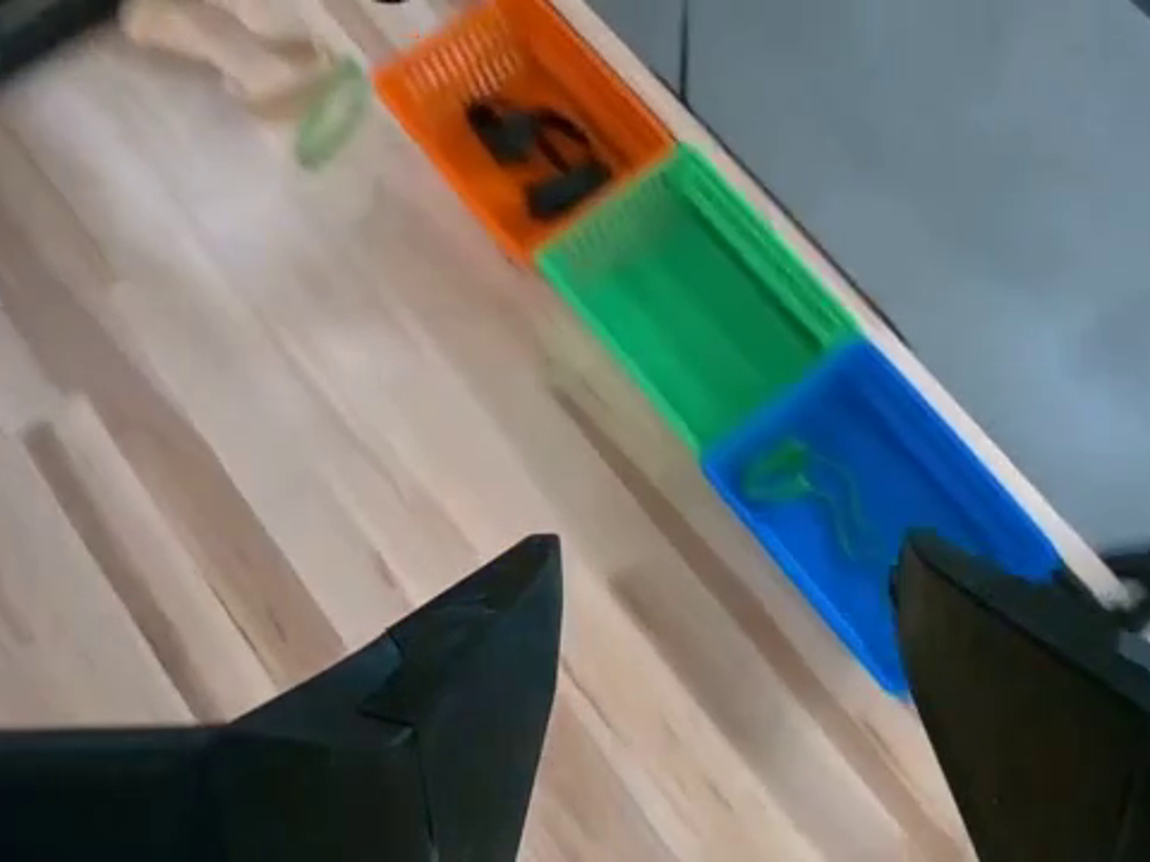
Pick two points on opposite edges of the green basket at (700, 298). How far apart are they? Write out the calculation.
Actual size ≈ 11.4 cm
Edges: (622, 358), (771, 230)
Size in the image = sqrt((771 - 622)^2 + (358 - 230)^2) = 196 px
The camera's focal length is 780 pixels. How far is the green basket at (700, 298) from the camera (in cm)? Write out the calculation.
Distance = focal length * actual size / size in the image = 780 * 11.4 / 196 = 45.4 cm
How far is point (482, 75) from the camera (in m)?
0.498
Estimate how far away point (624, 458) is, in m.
0.460
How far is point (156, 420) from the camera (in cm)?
46.5
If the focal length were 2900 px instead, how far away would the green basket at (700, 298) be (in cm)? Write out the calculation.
Distance = focal length * actual size / size in the image = 2900 * 11.4 / 196 = 168.7 cm
